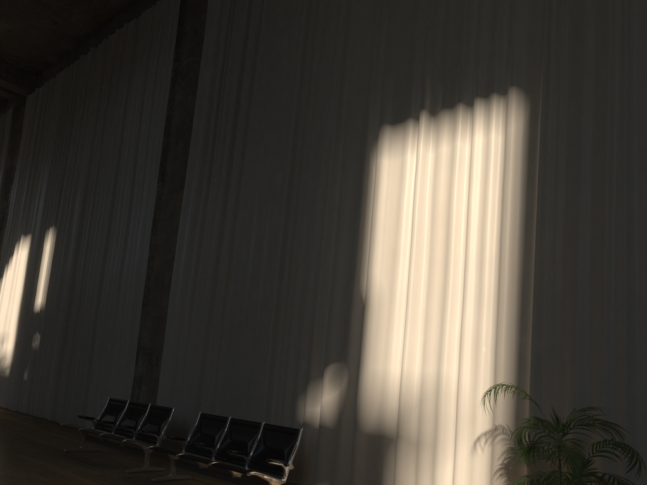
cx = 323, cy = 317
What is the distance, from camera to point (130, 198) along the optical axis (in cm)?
1070

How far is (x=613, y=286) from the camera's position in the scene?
4.68 meters

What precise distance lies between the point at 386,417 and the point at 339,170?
3.22 metres

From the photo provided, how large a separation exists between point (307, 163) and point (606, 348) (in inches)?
176

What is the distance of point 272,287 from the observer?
25.0 ft

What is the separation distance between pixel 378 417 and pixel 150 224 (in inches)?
242

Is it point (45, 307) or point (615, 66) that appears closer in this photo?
point (615, 66)

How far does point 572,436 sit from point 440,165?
10.2 feet

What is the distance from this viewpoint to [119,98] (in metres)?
11.7

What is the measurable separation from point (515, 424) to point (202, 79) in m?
7.81

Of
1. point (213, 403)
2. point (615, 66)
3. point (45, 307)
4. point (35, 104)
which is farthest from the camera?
point (35, 104)

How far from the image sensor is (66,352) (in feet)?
37.9

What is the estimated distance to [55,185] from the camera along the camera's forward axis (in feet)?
43.9

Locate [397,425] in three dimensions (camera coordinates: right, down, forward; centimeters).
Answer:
(79, 116, 597)

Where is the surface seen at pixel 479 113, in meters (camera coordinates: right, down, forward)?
(1.63, -2.13, 5.81)

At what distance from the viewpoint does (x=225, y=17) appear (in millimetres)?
9381

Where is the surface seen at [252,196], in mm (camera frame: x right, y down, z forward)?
(-1046, -1788, 8171)

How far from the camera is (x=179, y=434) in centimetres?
854

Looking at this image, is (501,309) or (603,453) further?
(501,309)

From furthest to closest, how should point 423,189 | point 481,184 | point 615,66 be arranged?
point 423,189 > point 481,184 > point 615,66

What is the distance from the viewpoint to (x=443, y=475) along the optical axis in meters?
5.48

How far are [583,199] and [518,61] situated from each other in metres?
1.70

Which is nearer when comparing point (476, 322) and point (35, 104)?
point (476, 322)
